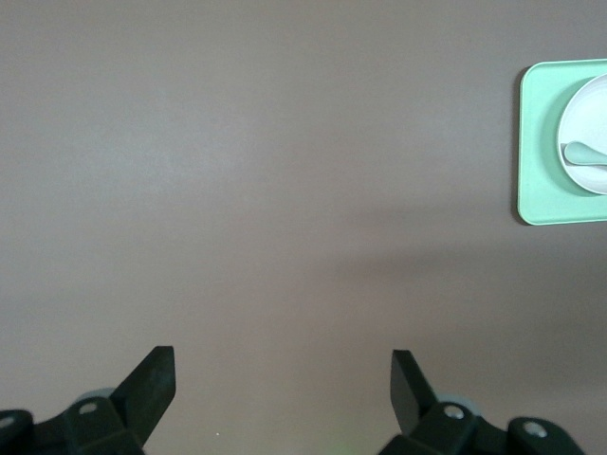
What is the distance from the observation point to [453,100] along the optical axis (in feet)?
1.980

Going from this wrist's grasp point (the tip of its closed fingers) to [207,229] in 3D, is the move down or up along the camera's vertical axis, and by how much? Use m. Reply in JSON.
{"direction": "up", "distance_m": 0.065}

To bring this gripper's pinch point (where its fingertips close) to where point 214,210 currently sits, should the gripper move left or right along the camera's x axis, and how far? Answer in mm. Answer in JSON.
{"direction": "left", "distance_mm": 142}

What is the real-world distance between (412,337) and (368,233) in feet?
0.681

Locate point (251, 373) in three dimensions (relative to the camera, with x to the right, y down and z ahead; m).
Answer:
(-0.098, 0.254, 0.654)

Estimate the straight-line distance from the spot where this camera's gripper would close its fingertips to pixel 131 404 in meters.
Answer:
0.067

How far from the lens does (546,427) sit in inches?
3.74

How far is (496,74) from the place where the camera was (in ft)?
1.971

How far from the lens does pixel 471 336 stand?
66.3 cm

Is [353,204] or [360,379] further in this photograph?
[360,379]

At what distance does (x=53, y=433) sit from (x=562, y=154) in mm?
737

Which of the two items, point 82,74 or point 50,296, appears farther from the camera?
point 50,296

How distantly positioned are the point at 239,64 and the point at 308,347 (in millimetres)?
489

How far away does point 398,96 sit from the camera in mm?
599

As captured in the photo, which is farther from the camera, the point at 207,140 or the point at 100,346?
the point at 100,346

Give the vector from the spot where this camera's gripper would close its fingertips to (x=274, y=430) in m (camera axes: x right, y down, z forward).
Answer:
(-0.048, 0.304, 0.508)

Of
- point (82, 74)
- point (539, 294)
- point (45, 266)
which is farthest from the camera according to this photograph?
point (539, 294)

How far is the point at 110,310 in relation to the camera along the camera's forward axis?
629 millimetres

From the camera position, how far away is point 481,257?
2.110ft

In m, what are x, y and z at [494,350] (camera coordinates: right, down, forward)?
(0.345, 0.218, 0.668)

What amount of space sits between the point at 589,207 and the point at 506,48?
0.307 m

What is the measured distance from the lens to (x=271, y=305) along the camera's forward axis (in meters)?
0.639

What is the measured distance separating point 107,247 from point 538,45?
78.8cm

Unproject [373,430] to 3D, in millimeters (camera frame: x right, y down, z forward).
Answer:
(124, 371, 680)

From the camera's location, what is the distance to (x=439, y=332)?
65.9 cm

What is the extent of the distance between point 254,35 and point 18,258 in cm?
53.6

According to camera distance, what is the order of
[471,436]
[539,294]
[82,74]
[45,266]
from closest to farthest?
[471,436]
[82,74]
[45,266]
[539,294]
